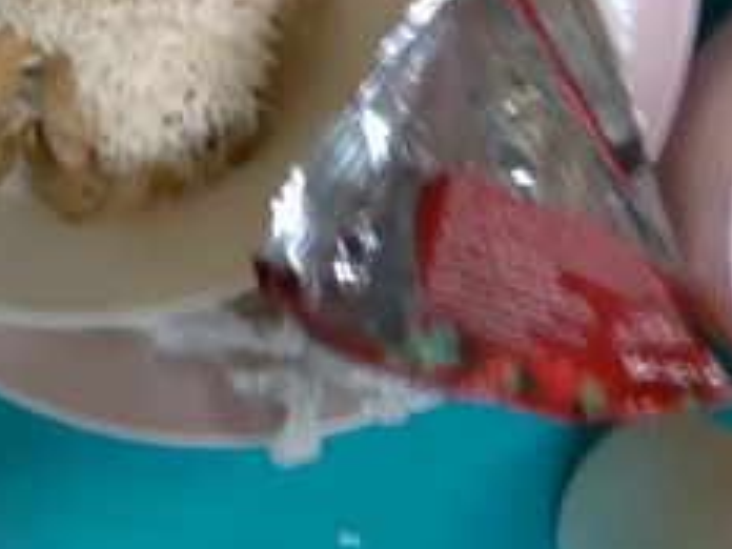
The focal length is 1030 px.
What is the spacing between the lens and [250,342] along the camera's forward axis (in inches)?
7.50

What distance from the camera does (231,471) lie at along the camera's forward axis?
0.772 ft

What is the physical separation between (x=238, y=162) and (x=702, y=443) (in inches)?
5.28

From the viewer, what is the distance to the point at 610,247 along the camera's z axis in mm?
181

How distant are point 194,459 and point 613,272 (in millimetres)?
104

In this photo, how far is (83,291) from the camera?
0.17m

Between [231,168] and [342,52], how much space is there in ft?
0.10

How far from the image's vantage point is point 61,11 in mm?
166

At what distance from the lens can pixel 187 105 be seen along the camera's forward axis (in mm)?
183

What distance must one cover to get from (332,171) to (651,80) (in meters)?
0.10

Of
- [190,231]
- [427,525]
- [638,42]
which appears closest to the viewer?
[190,231]

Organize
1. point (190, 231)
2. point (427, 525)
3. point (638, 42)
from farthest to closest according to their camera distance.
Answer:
point (427, 525)
point (638, 42)
point (190, 231)

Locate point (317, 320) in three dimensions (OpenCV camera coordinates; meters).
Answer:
(-0.007, 0.006, 0.147)

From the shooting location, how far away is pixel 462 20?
15.0 centimetres

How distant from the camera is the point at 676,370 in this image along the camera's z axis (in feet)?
0.67

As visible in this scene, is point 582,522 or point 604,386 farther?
point 582,522

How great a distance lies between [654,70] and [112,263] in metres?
0.12

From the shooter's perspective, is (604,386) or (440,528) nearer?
(604,386)

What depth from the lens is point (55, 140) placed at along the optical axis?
17.6 centimetres

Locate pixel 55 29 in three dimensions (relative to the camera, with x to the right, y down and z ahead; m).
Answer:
(-0.050, -0.040, 0.166)

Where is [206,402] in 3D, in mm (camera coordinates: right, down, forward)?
(-31, 25, 206)

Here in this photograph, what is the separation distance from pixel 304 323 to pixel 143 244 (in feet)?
0.16
